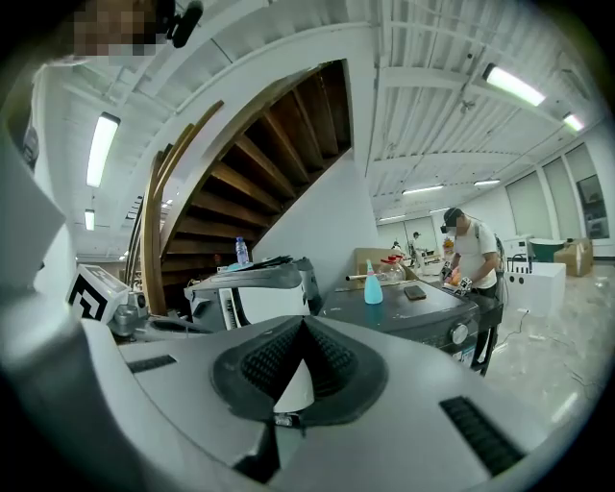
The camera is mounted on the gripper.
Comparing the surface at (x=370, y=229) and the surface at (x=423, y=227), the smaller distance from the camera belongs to the surface at (x=370, y=229).
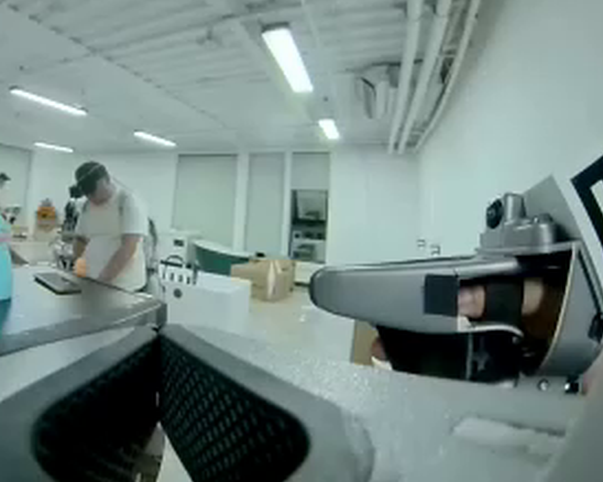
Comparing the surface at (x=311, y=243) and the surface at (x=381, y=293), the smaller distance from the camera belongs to the surface at (x=381, y=293).
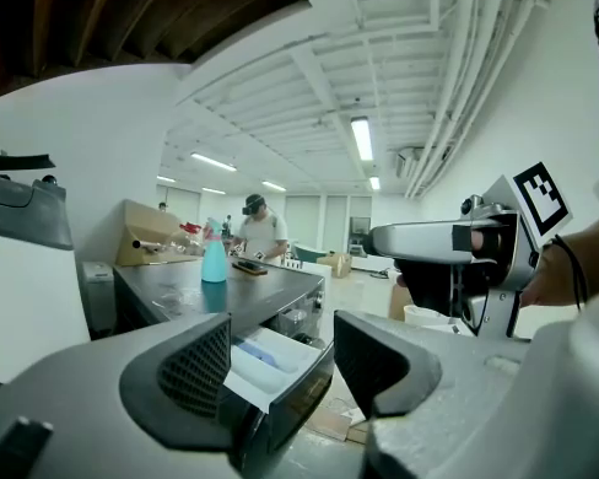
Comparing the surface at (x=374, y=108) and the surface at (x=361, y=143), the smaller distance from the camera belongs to the surface at (x=374, y=108).
